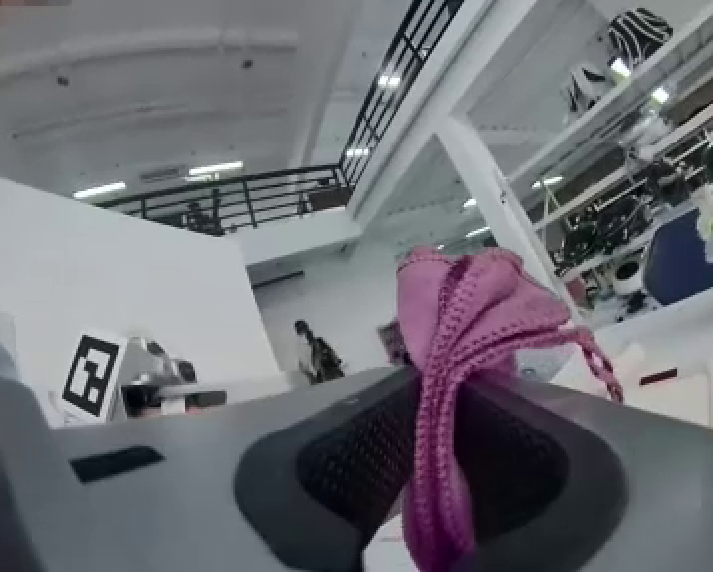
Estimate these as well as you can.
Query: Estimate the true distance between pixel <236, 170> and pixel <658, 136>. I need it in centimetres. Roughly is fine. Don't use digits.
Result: Six hundred thirty-eight centimetres
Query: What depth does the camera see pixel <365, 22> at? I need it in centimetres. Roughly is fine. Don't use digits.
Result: Three hundred thirty centimetres
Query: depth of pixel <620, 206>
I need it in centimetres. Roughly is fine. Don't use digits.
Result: One hundred forty centimetres
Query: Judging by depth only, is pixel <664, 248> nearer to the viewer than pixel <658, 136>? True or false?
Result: True
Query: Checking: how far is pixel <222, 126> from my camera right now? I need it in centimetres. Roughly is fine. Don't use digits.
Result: Five hundred sixteen centimetres
